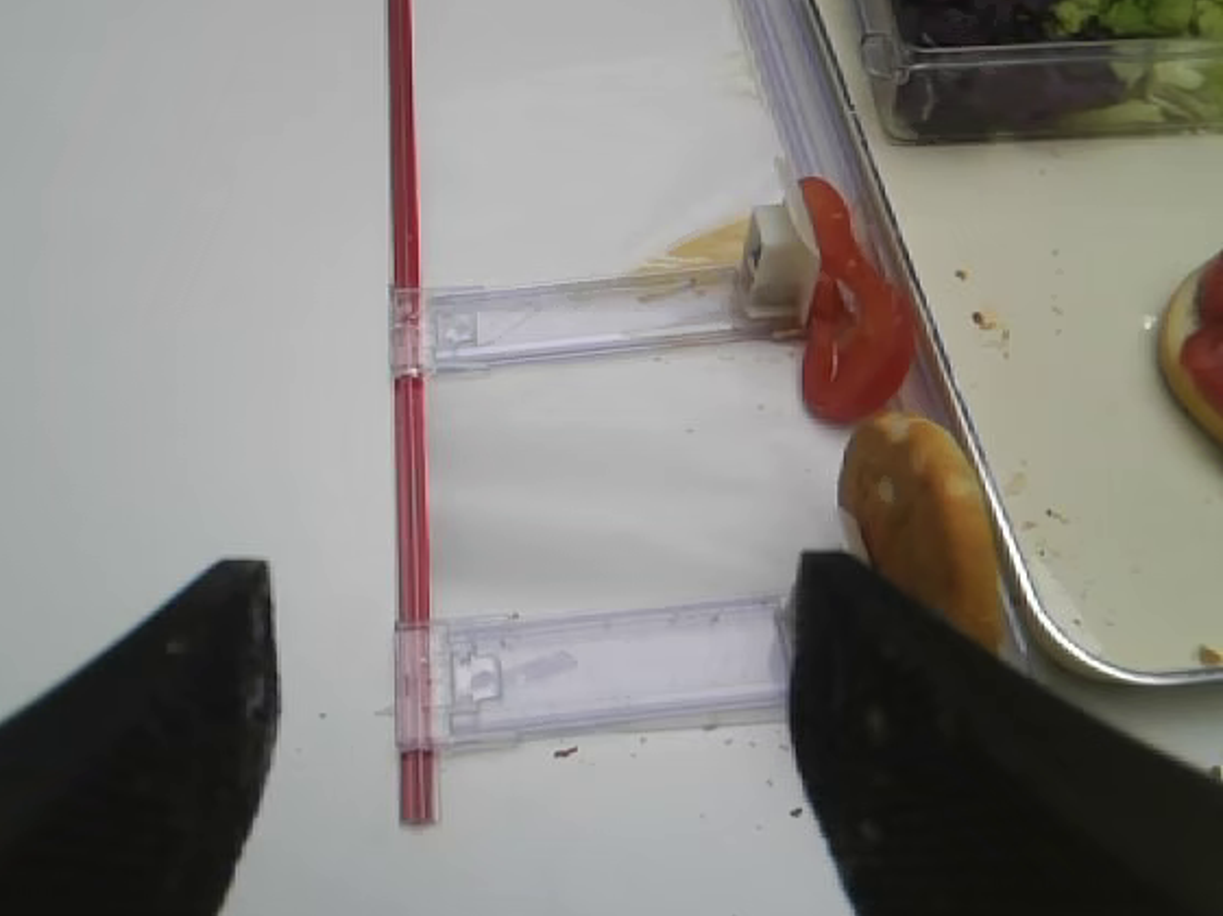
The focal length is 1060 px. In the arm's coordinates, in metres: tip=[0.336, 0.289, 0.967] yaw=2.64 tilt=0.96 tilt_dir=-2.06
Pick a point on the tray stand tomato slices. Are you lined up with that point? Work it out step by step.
Tray stand tomato slices: at (851, 312)
Going straight down, the gripper lands at: (542, 911)
Gap right in the image ≈ 0.113 m
Gap up in the image ≈ 0.184 m
Image right, in the arm's axes = (cos(yaw), sin(yaw)) = (cos(2.64), sin(2.64)) = (-0.877, 0.481)
Image up, in the arm's axes = (-sin(yaw), cos(yaw)) = (-0.481, -0.877)
Move = gap right · image right + gap up · image up = 0.113 · (-0.877, 0.481) + 0.184 · (-0.481, -0.877) = (-0.188, -0.107) m
New position = tip + move = (0.336, 0.289) + (-0.188, -0.107) = (0.148, 0.182) m
Distance to move = √((-0.188)² + (-0.107)²) = 0.216 m
Lined up (within 0.02 m)? 0.216 ≥ 0.02, so no
